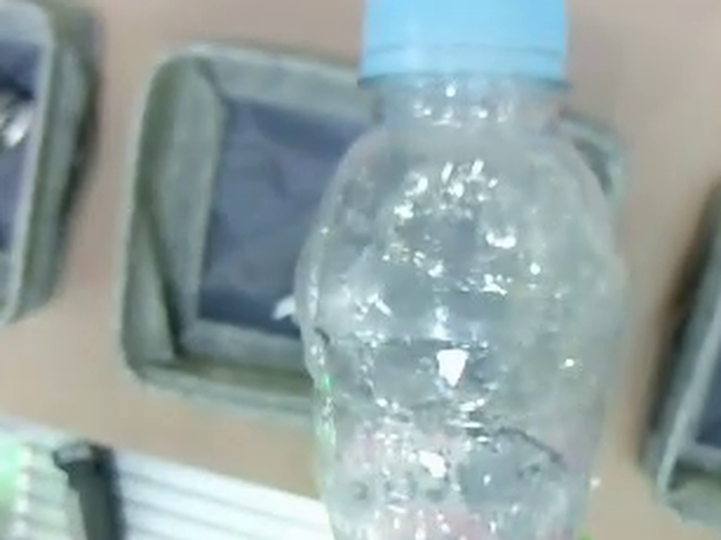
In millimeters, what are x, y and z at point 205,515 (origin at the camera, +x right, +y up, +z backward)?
(-155, -238, -815)

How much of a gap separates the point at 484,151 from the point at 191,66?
18.13 inches

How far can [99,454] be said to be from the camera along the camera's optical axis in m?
0.801

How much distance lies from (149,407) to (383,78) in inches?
22.08

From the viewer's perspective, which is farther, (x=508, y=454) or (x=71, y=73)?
(x=71, y=73)

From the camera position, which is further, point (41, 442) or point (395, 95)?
point (41, 442)

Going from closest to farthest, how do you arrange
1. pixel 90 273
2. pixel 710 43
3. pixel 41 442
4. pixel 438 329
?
pixel 438 329 < pixel 710 43 < pixel 90 273 < pixel 41 442

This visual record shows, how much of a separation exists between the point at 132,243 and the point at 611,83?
0.323m

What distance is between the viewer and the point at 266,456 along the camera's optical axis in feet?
2.076

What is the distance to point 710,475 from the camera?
0.577 m

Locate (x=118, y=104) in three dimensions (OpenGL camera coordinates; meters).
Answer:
(-0.169, 0.118, -0.581)

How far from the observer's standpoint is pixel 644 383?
1.919 feet

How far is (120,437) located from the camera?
2.115 ft

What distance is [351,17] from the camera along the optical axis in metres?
0.552

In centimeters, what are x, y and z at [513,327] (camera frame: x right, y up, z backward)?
(1.8, -0.7, -10.2)

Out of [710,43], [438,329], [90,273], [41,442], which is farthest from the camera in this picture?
[41,442]

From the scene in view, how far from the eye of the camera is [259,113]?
56.5 centimetres

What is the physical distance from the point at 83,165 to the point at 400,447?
536mm

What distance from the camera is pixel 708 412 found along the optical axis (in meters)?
0.577

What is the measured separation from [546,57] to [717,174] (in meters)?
0.491

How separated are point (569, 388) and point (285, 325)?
0.500m

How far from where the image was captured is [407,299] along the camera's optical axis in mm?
104

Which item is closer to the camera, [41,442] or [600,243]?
[600,243]
